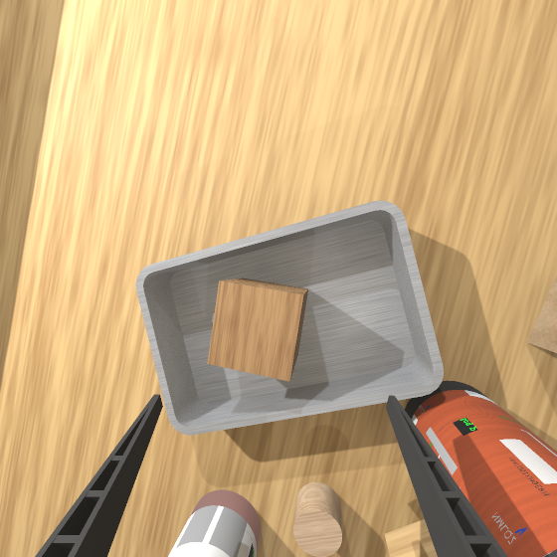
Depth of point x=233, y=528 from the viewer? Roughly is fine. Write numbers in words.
nineteen centimetres
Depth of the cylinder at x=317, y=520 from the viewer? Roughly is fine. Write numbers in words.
nineteen centimetres
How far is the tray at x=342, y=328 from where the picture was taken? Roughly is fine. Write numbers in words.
twenty centimetres
